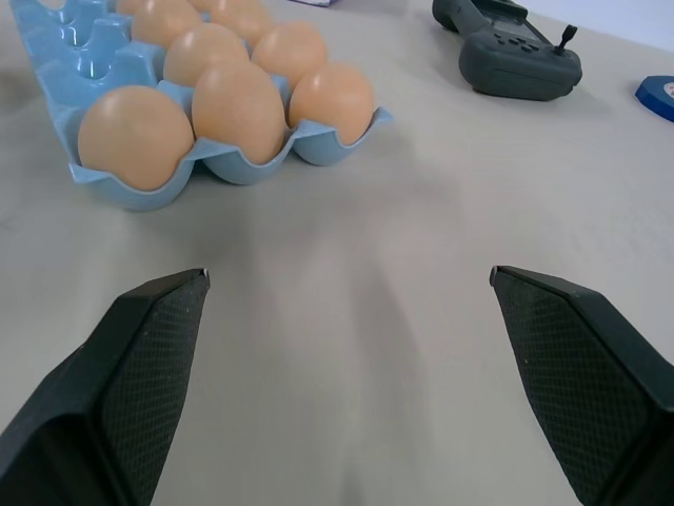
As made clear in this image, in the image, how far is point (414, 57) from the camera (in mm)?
372

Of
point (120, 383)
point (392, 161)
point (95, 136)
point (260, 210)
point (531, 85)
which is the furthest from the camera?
point (531, 85)

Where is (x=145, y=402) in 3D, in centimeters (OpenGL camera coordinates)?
(-3.0, -2.4, -6.6)

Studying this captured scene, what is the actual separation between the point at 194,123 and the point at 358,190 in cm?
8.4

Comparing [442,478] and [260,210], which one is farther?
[260,210]

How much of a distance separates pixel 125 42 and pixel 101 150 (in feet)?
0.352

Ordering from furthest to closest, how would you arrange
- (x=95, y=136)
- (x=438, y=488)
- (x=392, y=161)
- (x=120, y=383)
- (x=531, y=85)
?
(x=531, y=85), (x=392, y=161), (x=95, y=136), (x=438, y=488), (x=120, y=383)

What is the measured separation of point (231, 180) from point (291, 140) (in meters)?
0.034

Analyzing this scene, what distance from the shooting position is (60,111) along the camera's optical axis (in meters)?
0.175

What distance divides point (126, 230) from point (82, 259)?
0.84 inches

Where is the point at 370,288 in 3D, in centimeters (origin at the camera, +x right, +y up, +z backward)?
(1.6, -1.4, -16.5)

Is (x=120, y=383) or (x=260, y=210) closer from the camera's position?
(x=120, y=383)

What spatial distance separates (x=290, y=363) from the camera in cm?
13.6

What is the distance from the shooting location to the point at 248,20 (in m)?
0.247

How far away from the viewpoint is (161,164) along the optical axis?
0.163 meters

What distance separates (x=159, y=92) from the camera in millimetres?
167

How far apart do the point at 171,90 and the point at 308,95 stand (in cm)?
6.3

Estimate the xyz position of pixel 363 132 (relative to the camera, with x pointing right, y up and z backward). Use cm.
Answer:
(1.7, 6.1, -21.3)

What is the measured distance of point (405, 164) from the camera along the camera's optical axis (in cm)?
23.5

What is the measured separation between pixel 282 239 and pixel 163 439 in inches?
4.44

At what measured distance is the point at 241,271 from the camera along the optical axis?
0.533 feet

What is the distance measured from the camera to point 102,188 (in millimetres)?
161

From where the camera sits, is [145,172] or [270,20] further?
[270,20]
